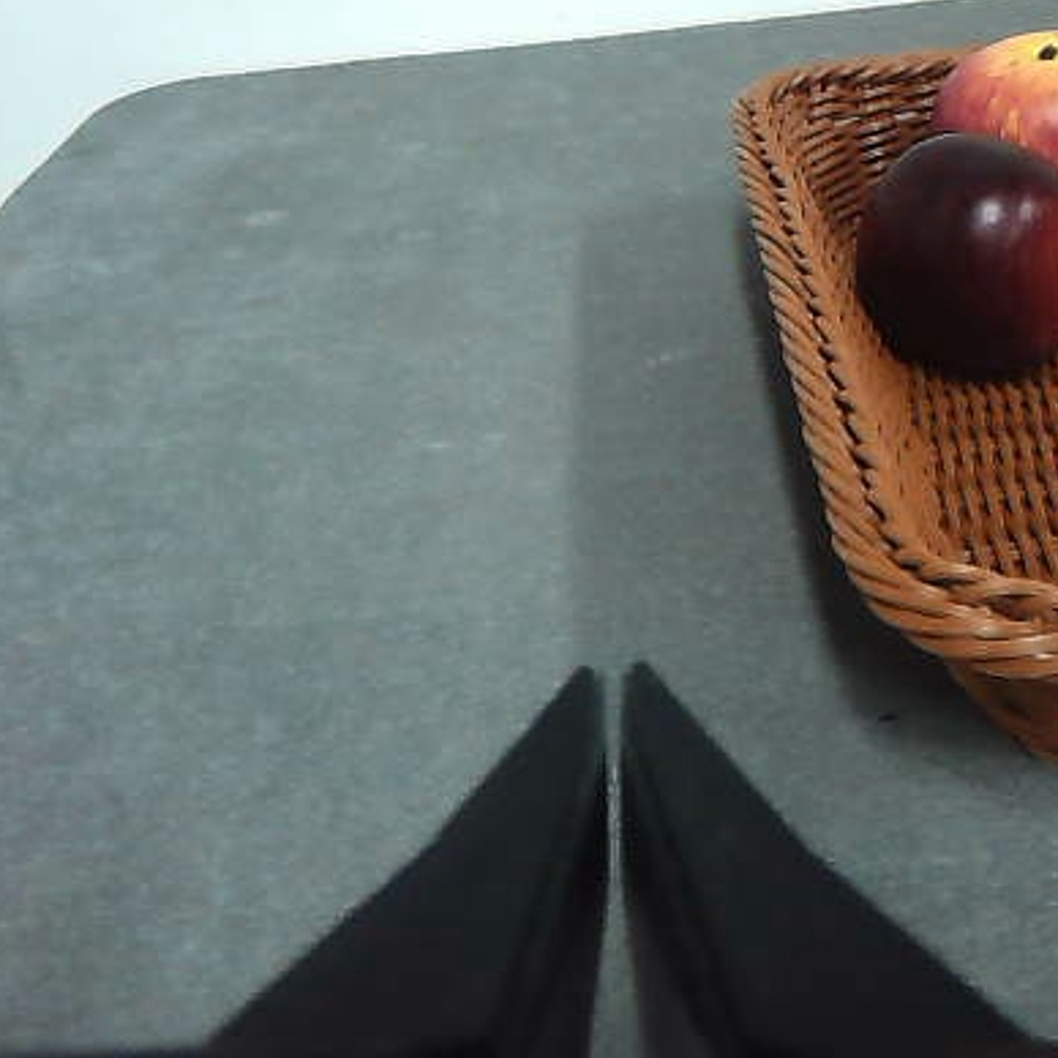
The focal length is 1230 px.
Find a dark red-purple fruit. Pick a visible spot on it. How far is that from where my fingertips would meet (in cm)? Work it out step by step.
Where the fingertips would meet: pixel (625, 702), depth: about 12.3 cm
Dark red-purple fruit: pixel (972, 252), depth: about 32.6 cm
Ahead = object depth - fingertip depth = 32.6 - 12.3 = 20.3 cm
Right of the fingertips: about 9.3 cm
Down from the fingertips: about -7.0 cm
Straight-line distance = sqrt(ahead^2 + right^2 + down^2) = sqrt(20.3^2 + 9.3^2 + (-7.0)^2) = 23.4 cm
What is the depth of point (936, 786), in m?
0.25
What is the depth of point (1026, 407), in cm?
34.1
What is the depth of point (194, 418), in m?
0.40
